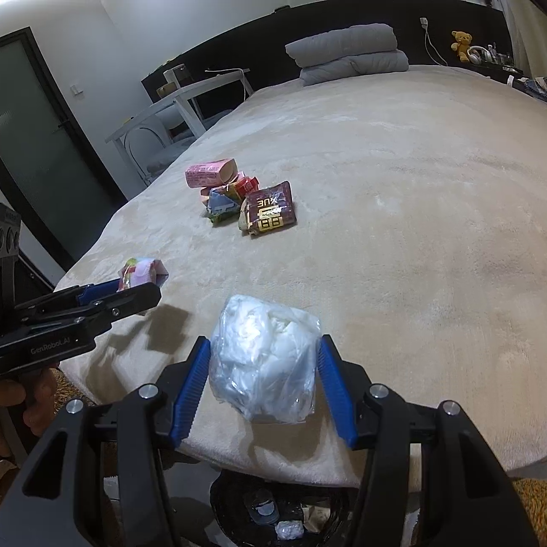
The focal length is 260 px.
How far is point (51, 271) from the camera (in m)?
1.118
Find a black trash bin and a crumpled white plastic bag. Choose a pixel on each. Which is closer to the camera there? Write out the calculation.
Black trash bin: at (230, 501), depth ≈ 36.8 cm
Crumpled white plastic bag: at (264, 362), depth ≈ 9.2 cm
Compare the depths: 9.2 < 36.8
Closer: crumpled white plastic bag
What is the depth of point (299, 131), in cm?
44.9
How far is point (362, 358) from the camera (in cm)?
14.9
